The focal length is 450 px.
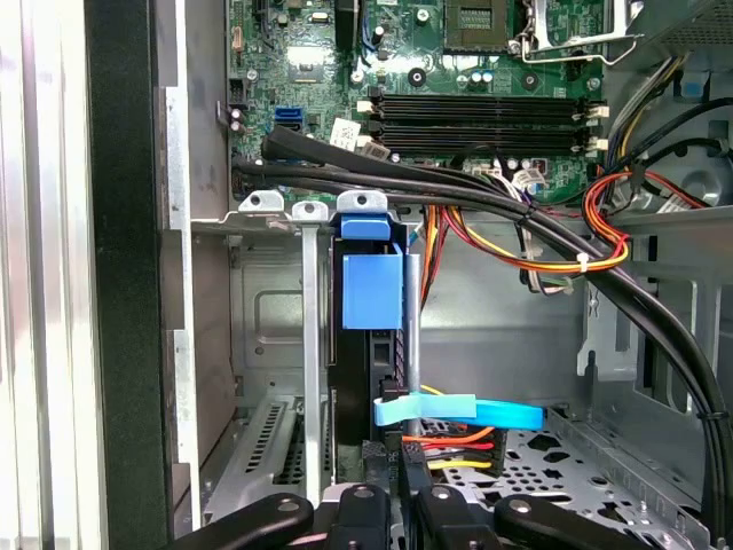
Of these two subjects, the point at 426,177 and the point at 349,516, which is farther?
the point at 426,177

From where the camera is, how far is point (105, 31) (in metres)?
0.132

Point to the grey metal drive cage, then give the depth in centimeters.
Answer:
(269,343), 31.3 centimeters

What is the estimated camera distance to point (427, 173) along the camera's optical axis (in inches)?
9.05

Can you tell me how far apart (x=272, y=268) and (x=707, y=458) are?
25.7cm

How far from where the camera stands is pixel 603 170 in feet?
0.958

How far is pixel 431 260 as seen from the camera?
0.248 m

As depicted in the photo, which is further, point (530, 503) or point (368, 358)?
point (368, 358)

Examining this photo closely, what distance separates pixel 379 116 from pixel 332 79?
0.131ft

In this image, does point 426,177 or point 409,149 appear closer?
point 426,177

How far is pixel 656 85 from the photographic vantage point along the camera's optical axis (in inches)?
11.34

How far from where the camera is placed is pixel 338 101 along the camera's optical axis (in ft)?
0.952

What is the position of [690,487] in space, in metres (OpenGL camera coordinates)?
(0.163, -0.104, -0.225)

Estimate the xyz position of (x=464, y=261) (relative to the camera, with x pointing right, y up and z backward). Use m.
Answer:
(0.069, 0.013, -0.322)

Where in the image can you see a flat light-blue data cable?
(458, 410)

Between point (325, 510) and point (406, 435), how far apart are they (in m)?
0.061

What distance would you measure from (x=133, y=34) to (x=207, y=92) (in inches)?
4.87

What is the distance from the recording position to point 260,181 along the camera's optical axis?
0.861 ft

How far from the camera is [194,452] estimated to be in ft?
0.489
